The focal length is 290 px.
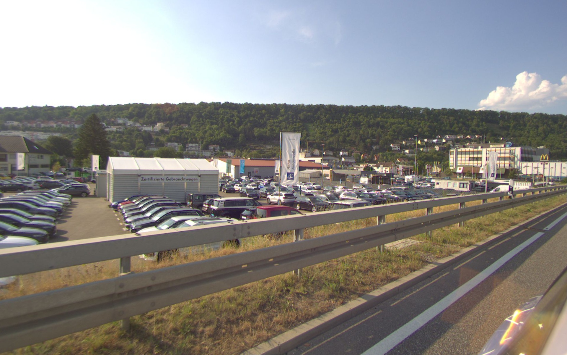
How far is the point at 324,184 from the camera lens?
75.3m

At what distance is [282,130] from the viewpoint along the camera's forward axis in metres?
23.4

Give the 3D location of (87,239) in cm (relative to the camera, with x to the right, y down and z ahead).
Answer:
(-1097, 359, 1674)

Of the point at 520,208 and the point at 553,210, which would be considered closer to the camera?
the point at 520,208

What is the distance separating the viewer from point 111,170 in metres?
30.6

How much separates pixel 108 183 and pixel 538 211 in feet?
133

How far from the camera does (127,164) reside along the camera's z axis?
33.0 metres

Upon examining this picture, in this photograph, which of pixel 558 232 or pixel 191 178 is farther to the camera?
pixel 191 178

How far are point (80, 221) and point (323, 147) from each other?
56280mm

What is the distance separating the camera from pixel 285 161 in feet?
77.0

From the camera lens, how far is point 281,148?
2358 cm

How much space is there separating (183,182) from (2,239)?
22.8 m

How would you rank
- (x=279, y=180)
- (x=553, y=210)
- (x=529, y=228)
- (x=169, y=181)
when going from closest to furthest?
(x=529, y=228) < (x=553, y=210) < (x=279, y=180) < (x=169, y=181)

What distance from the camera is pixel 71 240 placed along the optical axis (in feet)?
54.1

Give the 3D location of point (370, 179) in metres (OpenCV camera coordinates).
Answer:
(21.62, 1.12, 69.92)

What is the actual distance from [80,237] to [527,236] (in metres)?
20.6

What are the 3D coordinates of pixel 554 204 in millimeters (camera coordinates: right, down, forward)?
(13130, 1407, 14005)

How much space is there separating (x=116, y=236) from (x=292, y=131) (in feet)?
45.9

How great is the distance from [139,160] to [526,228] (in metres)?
36.0

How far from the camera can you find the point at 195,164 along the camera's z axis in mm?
37268

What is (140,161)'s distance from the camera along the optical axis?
3478 centimetres

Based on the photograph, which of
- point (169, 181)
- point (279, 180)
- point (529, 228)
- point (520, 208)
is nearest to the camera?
point (529, 228)

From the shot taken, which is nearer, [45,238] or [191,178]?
[45,238]
